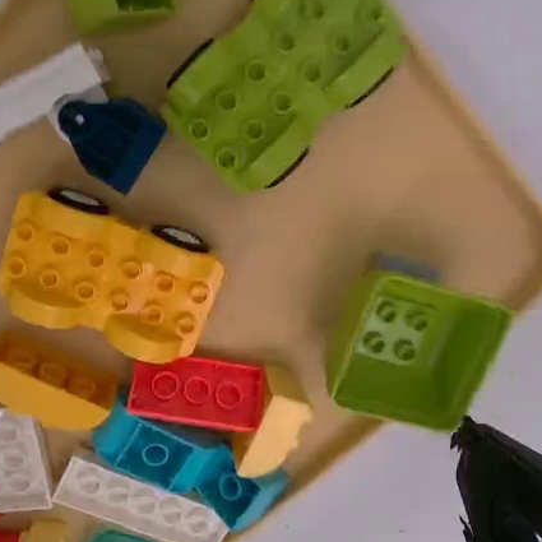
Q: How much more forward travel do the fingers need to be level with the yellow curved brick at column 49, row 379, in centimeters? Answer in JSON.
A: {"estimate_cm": 11.8}
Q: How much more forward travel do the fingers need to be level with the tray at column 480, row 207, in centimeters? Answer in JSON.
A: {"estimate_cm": 16.5}
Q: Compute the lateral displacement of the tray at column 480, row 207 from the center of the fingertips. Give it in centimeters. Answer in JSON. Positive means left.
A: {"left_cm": -13.0}
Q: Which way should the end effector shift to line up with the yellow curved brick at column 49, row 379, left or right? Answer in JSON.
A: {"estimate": "left"}
